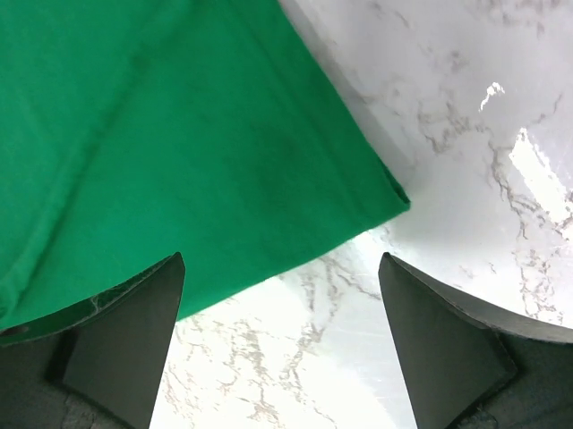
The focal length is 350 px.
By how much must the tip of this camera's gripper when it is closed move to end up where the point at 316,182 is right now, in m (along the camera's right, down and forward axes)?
(0.017, -0.036, 0.013)

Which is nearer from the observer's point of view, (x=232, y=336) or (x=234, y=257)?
(x=234, y=257)

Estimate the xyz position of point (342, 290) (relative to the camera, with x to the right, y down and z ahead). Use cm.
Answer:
(3.0, 3.9, 18.2)

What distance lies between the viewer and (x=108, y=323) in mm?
87

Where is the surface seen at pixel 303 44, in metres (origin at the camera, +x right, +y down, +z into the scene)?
(0.008, -0.069, 0.141)

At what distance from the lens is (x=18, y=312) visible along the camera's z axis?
1.028 feet

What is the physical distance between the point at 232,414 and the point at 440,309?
233 millimetres

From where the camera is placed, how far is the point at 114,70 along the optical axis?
0.595 feet

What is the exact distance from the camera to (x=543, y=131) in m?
0.123

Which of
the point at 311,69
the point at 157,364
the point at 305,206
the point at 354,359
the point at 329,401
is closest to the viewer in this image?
the point at 157,364

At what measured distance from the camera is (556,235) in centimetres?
13.4

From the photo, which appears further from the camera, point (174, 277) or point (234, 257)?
point (234, 257)

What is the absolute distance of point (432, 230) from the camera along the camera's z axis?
15.2 centimetres

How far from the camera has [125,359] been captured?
3.77 inches

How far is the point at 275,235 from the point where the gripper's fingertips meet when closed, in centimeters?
3.6

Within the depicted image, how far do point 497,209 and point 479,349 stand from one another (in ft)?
0.275

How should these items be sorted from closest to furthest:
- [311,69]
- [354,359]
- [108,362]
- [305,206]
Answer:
[108,362]
[311,69]
[305,206]
[354,359]

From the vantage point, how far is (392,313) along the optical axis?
0.437ft

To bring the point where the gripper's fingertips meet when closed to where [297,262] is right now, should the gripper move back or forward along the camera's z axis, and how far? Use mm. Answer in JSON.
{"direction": "forward", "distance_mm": 36}

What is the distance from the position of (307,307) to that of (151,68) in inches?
5.87

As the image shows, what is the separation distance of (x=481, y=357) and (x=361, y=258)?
3.86 inches

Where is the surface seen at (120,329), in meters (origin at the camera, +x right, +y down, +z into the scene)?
(-0.044, 0.031, 0.093)

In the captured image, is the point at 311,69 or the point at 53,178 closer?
the point at 311,69

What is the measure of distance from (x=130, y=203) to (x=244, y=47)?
12.1 cm

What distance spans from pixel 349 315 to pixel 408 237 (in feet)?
0.189

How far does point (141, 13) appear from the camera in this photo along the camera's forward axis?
163mm

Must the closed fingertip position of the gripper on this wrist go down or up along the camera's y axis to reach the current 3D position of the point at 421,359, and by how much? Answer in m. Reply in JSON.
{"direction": "down", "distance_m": 0.023}
